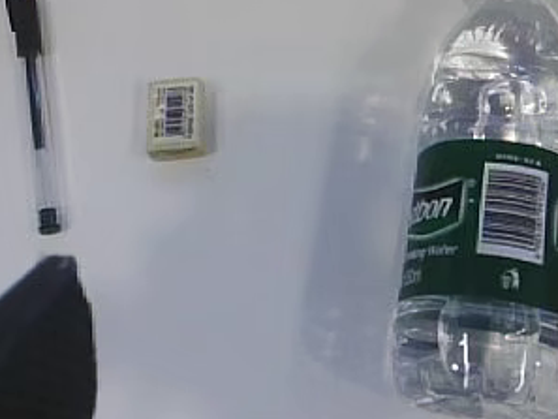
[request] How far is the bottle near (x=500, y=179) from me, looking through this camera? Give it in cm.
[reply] 29.8
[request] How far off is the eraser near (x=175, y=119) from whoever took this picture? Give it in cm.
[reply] 37.5
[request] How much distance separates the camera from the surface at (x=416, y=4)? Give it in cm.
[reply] 38.9
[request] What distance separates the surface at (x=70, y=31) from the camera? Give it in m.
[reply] 0.411
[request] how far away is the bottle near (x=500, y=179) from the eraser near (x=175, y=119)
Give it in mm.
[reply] 140
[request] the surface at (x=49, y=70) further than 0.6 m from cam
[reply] no
